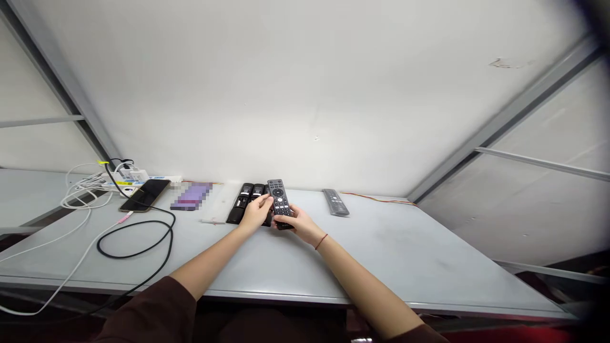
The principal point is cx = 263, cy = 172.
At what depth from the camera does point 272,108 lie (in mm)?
588

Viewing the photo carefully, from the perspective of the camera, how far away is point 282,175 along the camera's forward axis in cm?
61.1

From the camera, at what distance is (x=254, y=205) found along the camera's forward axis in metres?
0.372

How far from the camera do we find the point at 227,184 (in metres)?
0.589

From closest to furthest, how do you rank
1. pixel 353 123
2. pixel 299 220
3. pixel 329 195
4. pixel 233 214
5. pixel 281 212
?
1. pixel 299 220
2. pixel 281 212
3. pixel 233 214
4. pixel 329 195
5. pixel 353 123

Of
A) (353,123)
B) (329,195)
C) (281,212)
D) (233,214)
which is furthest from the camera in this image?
(353,123)

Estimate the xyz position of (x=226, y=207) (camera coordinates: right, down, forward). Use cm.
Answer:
(-11.2, 14.2, 46.1)

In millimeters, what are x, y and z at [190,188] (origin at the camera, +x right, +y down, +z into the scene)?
(-248, 74, 516)

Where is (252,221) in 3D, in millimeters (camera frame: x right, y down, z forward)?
(-23, 147, 340)

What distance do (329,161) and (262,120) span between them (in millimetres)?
346

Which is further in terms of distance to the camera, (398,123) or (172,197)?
(398,123)

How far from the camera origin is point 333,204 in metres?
0.502

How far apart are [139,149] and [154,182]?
165mm

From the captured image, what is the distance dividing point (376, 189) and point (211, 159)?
694 millimetres

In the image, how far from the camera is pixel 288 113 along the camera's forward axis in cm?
59.3

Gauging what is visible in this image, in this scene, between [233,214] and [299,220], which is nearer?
[299,220]

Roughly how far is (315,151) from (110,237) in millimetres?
698

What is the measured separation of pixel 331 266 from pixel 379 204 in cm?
40.9

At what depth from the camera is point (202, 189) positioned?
1.804 ft

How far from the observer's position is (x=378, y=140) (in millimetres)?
631

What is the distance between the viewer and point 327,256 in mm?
302

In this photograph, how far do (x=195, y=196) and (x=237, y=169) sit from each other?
199 mm

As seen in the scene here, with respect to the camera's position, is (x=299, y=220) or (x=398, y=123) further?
(x=398, y=123)
